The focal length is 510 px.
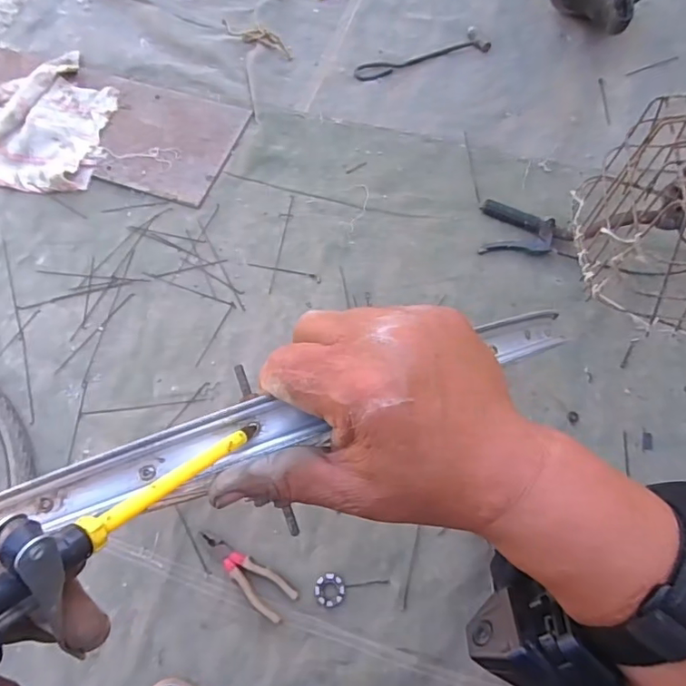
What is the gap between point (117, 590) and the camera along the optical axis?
742 mm

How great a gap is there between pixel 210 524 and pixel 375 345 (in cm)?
65.7

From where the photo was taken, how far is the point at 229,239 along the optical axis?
0.963 m

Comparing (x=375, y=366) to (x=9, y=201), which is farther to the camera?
(x=9, y=201)

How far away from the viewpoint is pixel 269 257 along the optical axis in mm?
943

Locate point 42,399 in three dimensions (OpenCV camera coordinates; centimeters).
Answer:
(-50.4, 9.5, 85.2)

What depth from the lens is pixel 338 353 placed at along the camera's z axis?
207 mm

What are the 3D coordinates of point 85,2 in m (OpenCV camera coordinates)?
(-0.607, -0.804, 1.199)

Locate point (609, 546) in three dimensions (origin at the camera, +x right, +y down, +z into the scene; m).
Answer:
(0.106, 0.081, 0.202)

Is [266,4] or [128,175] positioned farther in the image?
[266,4]

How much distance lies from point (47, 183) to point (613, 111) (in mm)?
1146

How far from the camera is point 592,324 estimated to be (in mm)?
850

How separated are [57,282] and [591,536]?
38.65 inches

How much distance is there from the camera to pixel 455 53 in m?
1.110

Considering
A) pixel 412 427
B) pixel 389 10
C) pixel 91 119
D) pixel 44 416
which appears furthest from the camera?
pixel 389 10

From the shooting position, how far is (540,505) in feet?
0.669

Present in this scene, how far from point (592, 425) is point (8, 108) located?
1249 millimetres

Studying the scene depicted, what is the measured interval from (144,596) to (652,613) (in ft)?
2.368

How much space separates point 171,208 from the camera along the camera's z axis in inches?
38.88

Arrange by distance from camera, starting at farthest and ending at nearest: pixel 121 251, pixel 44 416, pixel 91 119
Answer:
1. pixel 91 119
2. pixel 121 251
3. pixel 44 416

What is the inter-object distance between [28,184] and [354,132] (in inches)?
25.71

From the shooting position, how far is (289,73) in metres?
1.109

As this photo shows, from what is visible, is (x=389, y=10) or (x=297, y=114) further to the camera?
(x=389, y=10)
